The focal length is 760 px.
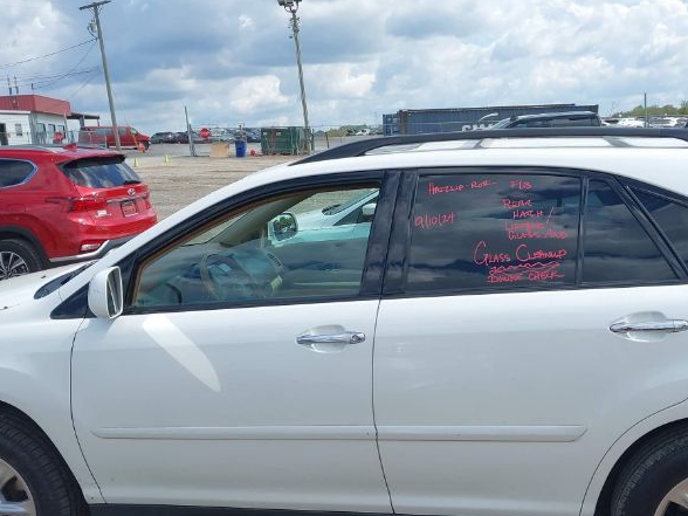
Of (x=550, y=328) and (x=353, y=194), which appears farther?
(x=353, y=194)

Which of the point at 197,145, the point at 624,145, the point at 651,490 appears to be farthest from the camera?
the point at 197,145

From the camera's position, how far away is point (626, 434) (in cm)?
248

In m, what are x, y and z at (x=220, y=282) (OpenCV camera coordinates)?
(-0.50, 0.10, 3.10)

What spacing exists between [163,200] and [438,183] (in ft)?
55.3

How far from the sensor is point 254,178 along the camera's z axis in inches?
120

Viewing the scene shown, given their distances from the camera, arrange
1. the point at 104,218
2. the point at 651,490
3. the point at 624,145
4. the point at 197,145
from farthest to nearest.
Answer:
1. the point at 197,145
2. the point at 104,218
3. the point at 624,145
4. the point at 651,490

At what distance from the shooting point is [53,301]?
10.2 ft

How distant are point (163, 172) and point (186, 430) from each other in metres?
27.5

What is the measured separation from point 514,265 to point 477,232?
0.60 ft

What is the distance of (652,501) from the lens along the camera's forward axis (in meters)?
2.46

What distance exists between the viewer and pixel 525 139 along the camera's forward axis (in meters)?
3.23

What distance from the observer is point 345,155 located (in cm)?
311

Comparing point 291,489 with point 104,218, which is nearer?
point 291,489

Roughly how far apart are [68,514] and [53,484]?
15cm

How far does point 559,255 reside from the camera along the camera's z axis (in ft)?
8.69

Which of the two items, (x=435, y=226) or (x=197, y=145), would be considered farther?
(x=197, y=145)

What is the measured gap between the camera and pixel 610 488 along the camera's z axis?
2.63 meters

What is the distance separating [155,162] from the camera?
36.7 metres

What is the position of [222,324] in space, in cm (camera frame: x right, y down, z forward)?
(-45, 25, 282)

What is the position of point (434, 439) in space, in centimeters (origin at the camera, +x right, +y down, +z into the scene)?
(32, 63, 262)

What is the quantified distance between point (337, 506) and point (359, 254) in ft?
3.10

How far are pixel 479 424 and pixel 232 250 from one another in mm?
1335
